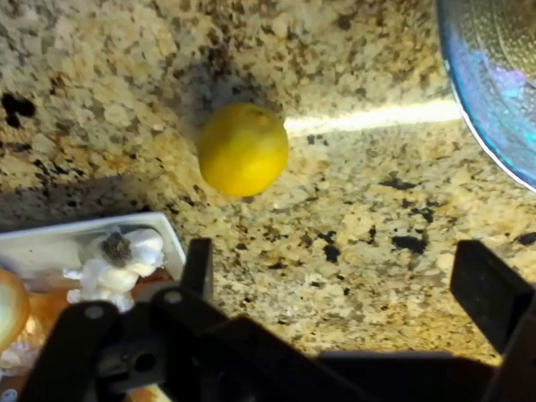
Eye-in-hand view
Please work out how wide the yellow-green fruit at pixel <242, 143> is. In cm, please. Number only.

5.5

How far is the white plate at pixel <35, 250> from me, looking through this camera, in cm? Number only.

38.2

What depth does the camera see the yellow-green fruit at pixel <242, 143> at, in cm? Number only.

26.1

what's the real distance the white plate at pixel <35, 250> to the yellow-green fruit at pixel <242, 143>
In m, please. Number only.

0.228

